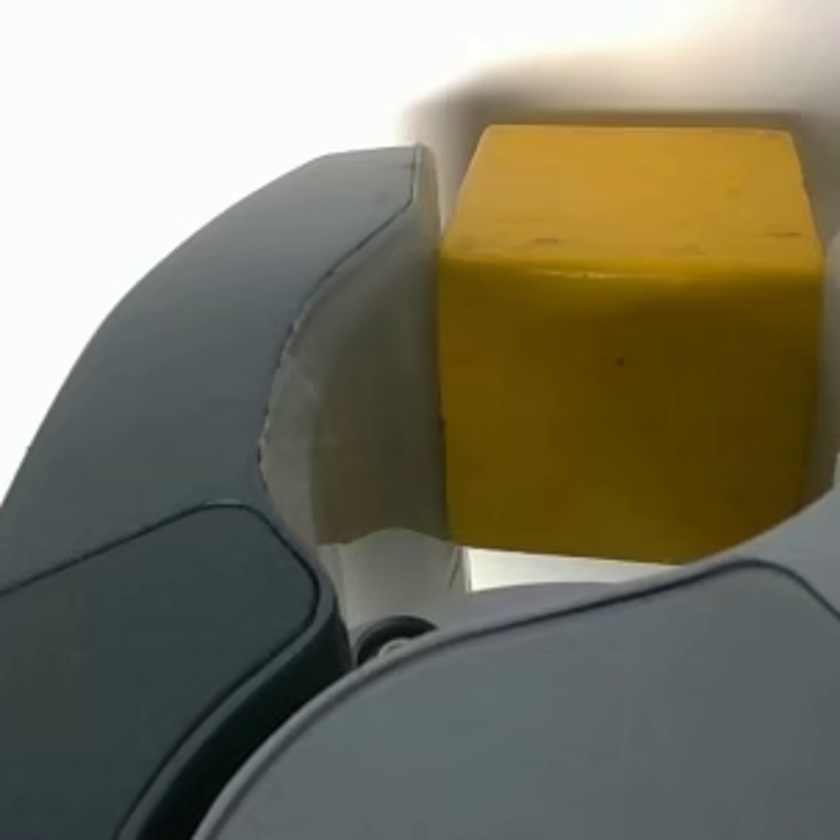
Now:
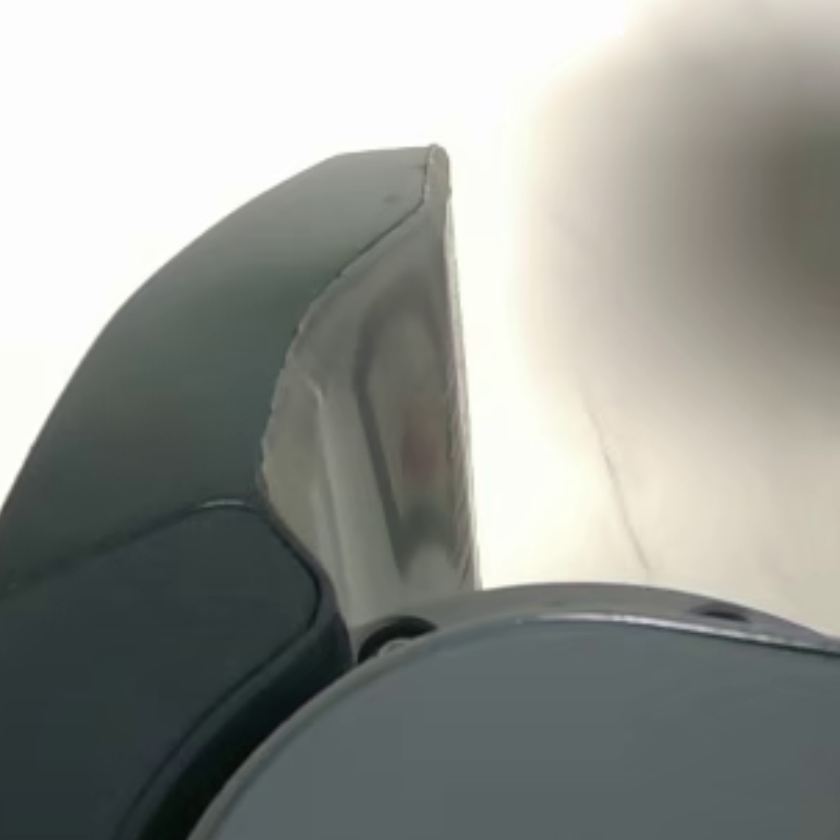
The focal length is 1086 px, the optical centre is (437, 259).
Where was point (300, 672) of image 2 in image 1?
on the gripper
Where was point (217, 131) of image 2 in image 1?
out of view
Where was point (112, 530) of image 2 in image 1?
on the gripper
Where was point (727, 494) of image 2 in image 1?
out of view
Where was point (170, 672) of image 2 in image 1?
on the gripper
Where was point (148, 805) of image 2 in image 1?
on the gripper
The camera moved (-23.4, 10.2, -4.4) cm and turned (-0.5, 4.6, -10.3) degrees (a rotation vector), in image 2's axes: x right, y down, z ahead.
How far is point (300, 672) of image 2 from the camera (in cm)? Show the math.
In image 1: it moves with the camera, so can't triangulate
Estimated depth ≈ 6.5 cm
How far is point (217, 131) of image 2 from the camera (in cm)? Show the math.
In image 1: out of view, so can't triangulate
Estimated depth ≈ 31.4 cm
